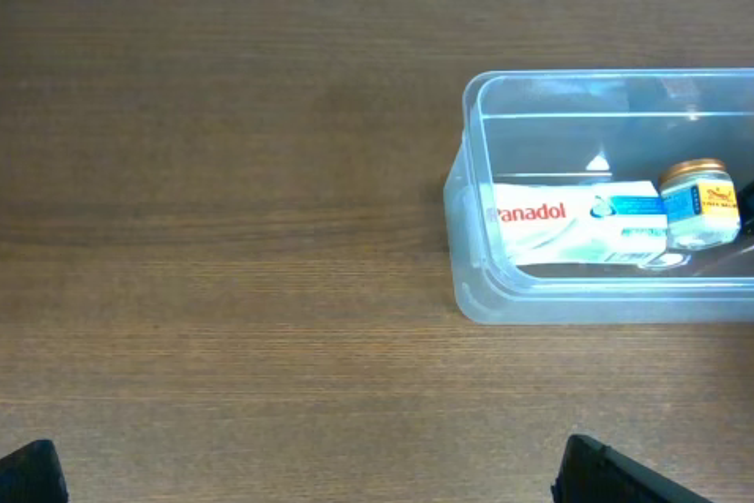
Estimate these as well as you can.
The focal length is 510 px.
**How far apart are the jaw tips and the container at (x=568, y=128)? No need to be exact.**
31 cm

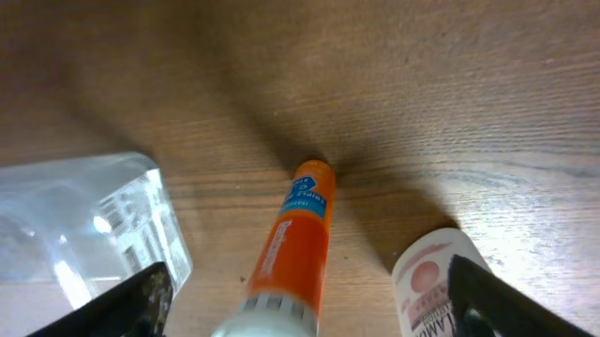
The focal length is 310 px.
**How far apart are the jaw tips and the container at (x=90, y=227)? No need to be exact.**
12 cm

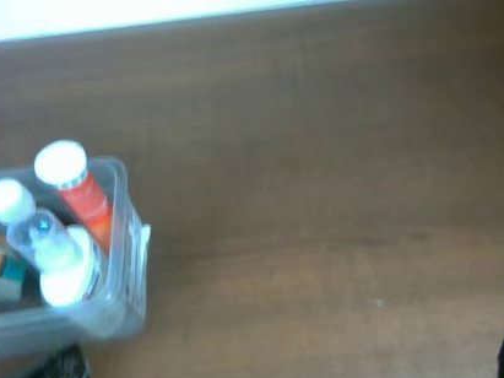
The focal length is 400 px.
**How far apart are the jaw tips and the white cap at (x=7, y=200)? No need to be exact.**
28 cm

